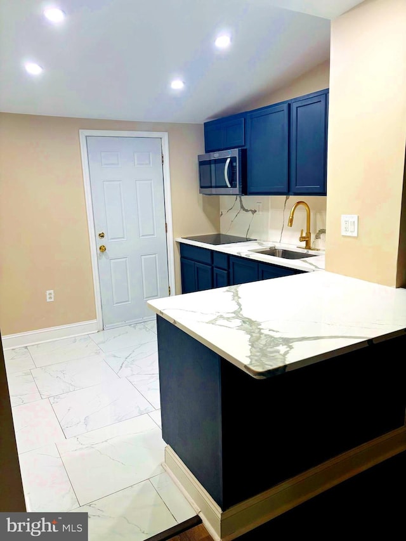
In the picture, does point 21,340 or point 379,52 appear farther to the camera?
point 21,340

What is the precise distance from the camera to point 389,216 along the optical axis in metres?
2.04

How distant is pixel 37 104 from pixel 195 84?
4.45 feet

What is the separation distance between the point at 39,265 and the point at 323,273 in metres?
2.67

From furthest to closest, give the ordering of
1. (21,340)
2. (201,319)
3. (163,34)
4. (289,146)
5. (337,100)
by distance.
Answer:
1. (21,340)
2. (289,146)
3. (163,34)
4. (337,100)
5. (201,319)

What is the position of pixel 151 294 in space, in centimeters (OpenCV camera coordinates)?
(-58, 27, 454)

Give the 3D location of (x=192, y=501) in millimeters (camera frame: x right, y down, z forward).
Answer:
(-48, 1059, 1864)

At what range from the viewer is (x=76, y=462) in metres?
2.23

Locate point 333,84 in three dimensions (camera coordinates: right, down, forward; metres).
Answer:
(0.73, -1.03, 2.26)

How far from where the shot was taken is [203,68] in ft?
10.5

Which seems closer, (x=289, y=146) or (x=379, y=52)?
(x=379, y=52)

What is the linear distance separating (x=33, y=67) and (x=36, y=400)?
236 centimetres

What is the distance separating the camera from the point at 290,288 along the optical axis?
6.95 ft

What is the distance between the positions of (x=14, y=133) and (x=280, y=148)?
2.32m

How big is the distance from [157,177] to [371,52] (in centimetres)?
269

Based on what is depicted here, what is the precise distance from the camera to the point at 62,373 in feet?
10.8

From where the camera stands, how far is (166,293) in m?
4.65

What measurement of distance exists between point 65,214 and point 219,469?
3.00m

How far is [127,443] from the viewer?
2.37m

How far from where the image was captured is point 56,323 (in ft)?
13.2

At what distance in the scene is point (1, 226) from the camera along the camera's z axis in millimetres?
3613

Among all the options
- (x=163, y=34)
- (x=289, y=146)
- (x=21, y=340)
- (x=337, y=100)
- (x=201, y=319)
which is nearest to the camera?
(x=201, y=319)

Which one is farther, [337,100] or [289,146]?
[289,146]
